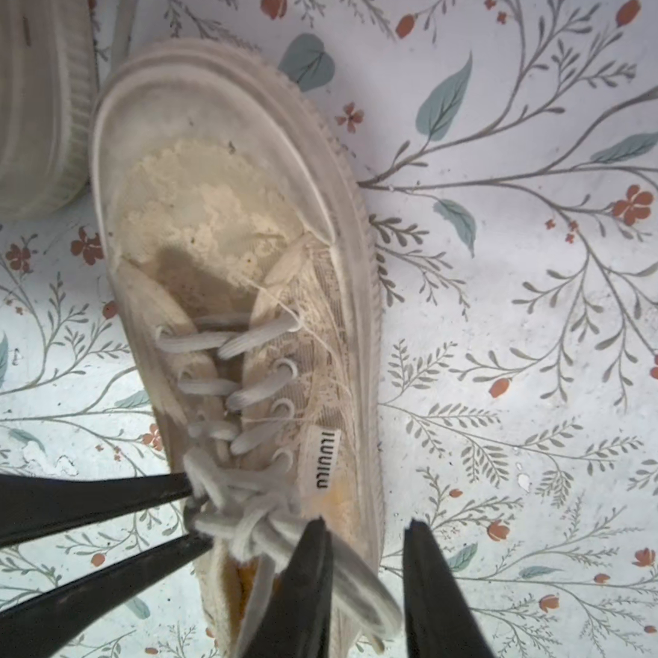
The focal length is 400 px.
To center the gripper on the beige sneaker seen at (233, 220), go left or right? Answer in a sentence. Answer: It's left for the beige sneaker seen at (233, 220).
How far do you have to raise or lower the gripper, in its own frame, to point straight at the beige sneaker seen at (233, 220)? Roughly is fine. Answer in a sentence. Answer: Move 5 cm up.
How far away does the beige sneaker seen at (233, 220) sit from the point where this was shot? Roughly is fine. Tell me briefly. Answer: Close to 14 cm.
